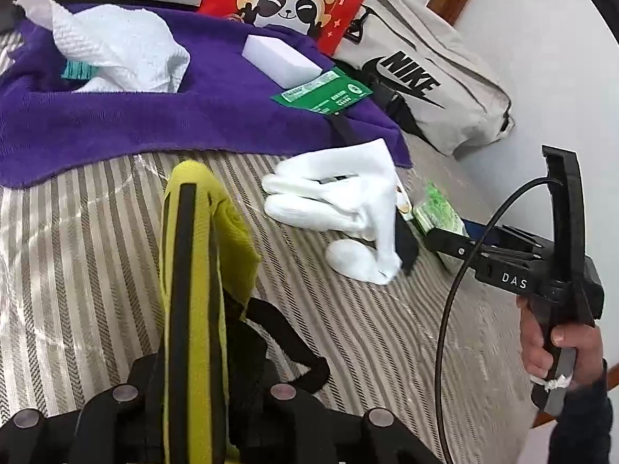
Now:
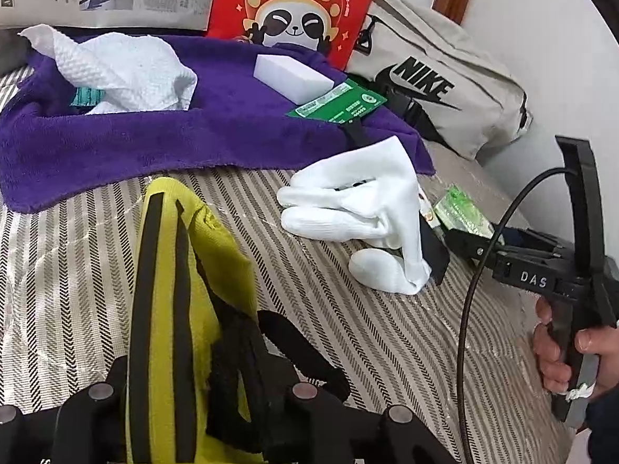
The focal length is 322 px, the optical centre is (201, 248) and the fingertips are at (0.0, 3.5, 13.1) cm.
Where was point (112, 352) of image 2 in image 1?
[107, 331]
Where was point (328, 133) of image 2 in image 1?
[314, 123]
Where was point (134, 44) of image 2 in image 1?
[129, 18]
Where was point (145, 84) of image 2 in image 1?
[138, 60]
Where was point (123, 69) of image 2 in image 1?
[118, 44]
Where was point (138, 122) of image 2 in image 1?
[132, 102]
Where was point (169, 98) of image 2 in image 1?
[161, 76]
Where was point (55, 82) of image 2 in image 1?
[47, 54]
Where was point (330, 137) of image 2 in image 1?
[315, 127]
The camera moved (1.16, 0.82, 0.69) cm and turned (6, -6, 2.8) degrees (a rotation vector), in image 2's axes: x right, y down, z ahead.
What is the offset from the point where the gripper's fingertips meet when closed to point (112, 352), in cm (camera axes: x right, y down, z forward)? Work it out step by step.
In image 1: (107, 331)
Lens distortion: small
With the camera's turn undone = (107, 331) rotated by (-6, 6, -2.8) degrees = (145, 369)
Shift in x = 145 − 112 = 33 px
Pixels from centre = 145 − 201 = -56 px
Depth = (focal length × move right − pixels from centre × move ahead) ÷ shift = (322 × 1.16 − (-56) × 0.69) ÷ 33 = (373.52 − (-38.64)) ÷ 33 = 412.16 ÷ 33 = 12.5 cm
Right of the camera ≈ -3.7 cm
Down from the camera ≈ 4.3 cm
Offset = (right, down, depth) − fingertips = (-3.7, 4.3, 12.5) − (0.0, 3.5, 13.1) = (-3.7, 0.8, -0.6) cm
Between the fingers? maybe
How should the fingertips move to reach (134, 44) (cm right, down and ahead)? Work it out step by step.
In image 1: (129, 18)
Lens distortion: too large to triangulate
Depth by eye ≈ 22.0 cm
Right of the camera ≈ -5.4 cm
Down from the camera ≈ -16.5 cm
Offset = (right, down, depth) − fingertips = (-5.4, -16.5, 22.0) − (0.0, 3.5, 13.1) = (-5.4, -20.0, 8.9) cm
Between the fingers? no
